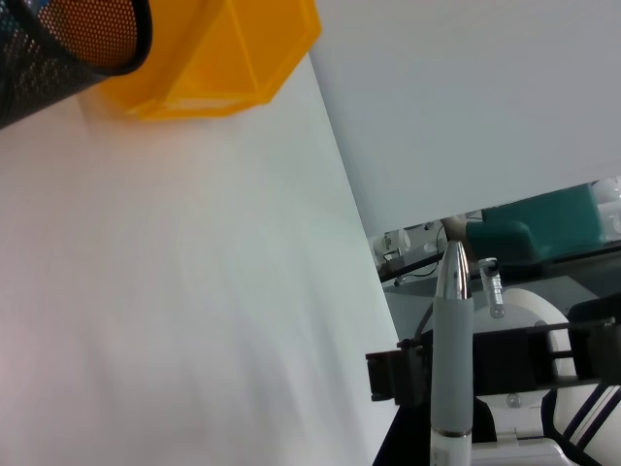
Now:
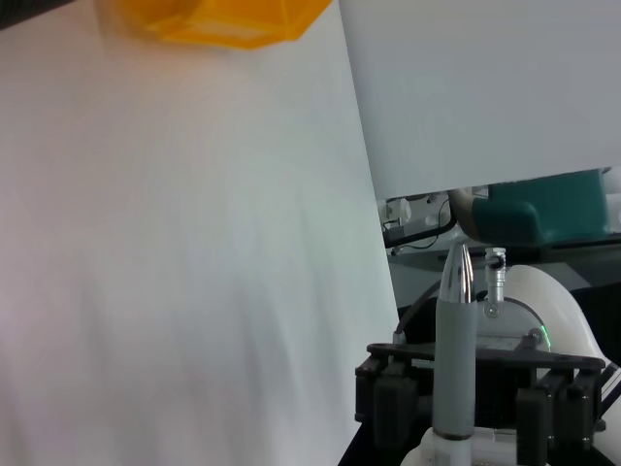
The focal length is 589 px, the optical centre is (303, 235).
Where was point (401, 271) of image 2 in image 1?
[405, 300]
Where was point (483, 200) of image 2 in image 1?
[476, 223]
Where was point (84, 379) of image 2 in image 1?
[96, 445]
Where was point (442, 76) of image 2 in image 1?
[415, 114]
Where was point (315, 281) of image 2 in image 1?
[313, 324]
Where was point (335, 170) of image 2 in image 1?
[322, 215]
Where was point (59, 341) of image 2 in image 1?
[69, 412]
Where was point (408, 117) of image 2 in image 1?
[387, 156]
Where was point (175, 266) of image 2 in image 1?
[173, 327]
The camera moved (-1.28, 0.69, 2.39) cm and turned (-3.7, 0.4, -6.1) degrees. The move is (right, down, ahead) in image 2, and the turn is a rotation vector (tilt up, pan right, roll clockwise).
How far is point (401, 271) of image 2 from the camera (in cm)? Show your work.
Same point in image 1: (405, 300)
Lens distortion: small
With the camera's turn undone = (405, 300) rotated by (3.7, -0.4, 6.1) degrees = (395, 272)
Shift in x = 395 - 401 = -6 px, too small to triangulate
Estimated depth ≈ 211.0 cm
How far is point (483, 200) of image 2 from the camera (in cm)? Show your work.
Same point in image 1: (476, 223)
Lens distortion: small
With the camera's turn undone = (476, 223) rotated by (3.7, -0.4, 6.1) degrees = (474, 203)
Shift in x = 474 - 483 = -9 px, too small to triangulate
Estimated depth ≈ 131.0 cm
